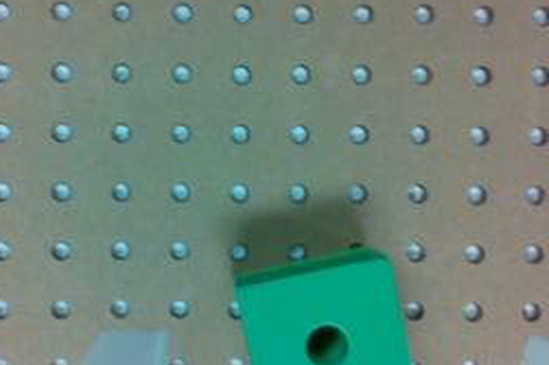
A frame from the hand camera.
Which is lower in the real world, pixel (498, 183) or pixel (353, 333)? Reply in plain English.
Of pixel (498, 183) and pixel (353, 333), pixel (498, 183) is lower.
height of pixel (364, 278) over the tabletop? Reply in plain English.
Relative to the tabletop, the height of pixel (364, 278) is 3.2 centimetres.
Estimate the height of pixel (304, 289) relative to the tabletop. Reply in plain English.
Pixel (304, 289) is 3.1 centimetres above the tabletop.
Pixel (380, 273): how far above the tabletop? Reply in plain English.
Measured up from the tabletop, pixel (380, 273) is at 3.3 centimetres.
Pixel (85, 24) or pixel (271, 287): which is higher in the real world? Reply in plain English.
Of pixel (85, 24) and pixel (271, 287), pixel (271, 287) is higher.
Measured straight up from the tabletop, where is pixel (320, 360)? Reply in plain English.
Relative to the tabletop, the height of pixel (320, 360) is 2.4 centimetres.
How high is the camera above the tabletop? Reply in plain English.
The camera is 28.5 centimetres above the tabletop.
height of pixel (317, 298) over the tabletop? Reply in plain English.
Pixel (317, 298) is 3.1 centimetres above the tabletop.
